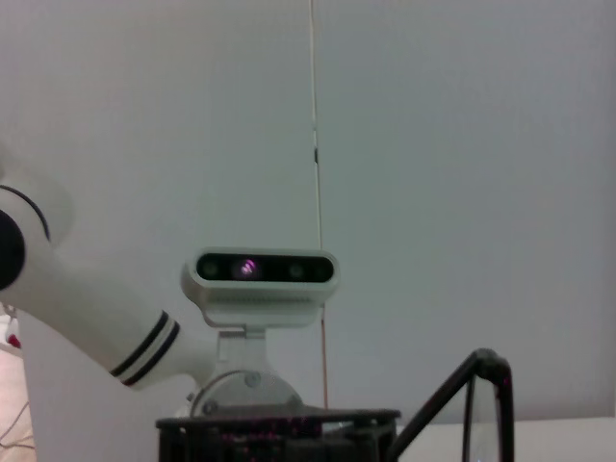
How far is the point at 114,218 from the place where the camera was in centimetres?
75.8

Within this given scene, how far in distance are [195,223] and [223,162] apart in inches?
3.50

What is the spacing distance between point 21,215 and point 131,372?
13.4 cm

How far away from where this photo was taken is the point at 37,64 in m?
0.718

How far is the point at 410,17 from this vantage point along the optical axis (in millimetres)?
717

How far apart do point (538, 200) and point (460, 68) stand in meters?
0.198

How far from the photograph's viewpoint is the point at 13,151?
2.429 feet

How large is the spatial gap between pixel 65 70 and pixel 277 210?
30.9 centimetres

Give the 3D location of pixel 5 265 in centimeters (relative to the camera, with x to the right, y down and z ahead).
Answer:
(-19.5, 2.1, 37.2)

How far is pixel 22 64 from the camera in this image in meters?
0.718

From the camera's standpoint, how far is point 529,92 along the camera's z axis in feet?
2.413

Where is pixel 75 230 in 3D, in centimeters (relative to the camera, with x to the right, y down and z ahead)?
(-31.0, -0.3, 76.1)

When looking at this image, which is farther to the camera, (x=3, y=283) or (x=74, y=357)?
(x=74, y=357)

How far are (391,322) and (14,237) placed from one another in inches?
20.63

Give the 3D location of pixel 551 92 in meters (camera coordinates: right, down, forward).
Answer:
(0.296, -0.174, 0.735)

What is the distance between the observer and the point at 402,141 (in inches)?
29.43

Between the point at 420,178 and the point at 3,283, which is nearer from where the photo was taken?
the point at 3,283

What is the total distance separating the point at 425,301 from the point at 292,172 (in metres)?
0.250

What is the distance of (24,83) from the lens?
0.722m

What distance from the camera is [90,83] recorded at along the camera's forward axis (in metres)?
0.724
